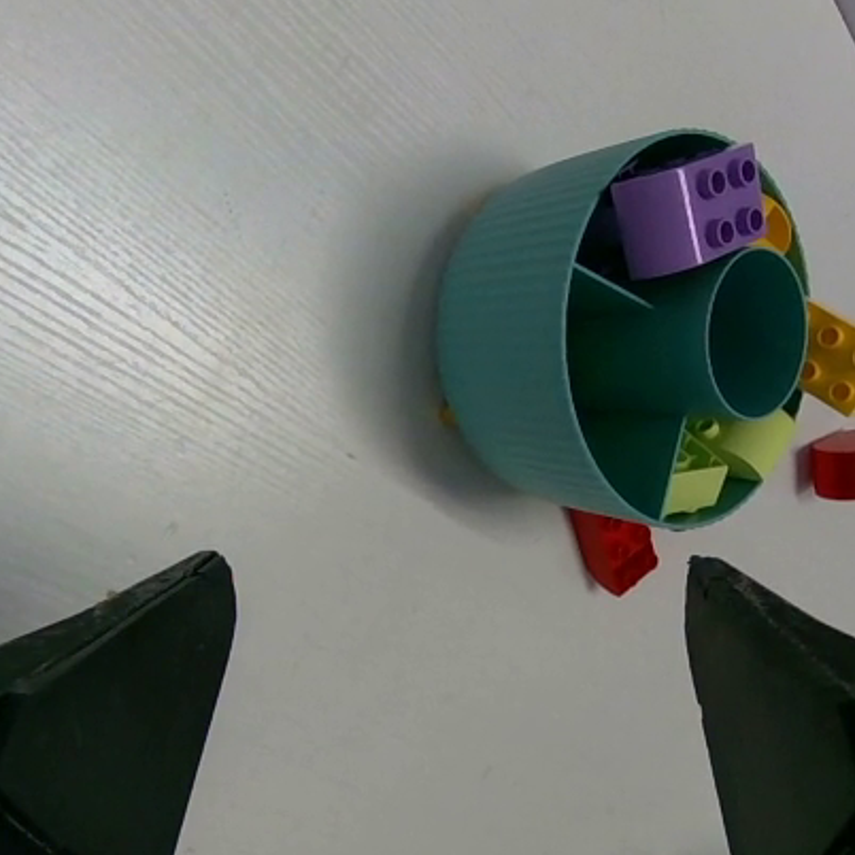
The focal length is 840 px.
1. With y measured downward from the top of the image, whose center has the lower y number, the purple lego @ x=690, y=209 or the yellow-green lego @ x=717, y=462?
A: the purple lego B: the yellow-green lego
A
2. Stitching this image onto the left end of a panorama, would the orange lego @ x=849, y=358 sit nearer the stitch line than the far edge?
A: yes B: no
A
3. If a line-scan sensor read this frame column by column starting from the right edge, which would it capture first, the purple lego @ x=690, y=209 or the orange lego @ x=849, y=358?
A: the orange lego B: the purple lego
A
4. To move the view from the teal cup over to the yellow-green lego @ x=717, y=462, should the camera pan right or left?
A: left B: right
B
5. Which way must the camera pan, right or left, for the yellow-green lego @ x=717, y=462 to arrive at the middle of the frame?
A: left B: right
B
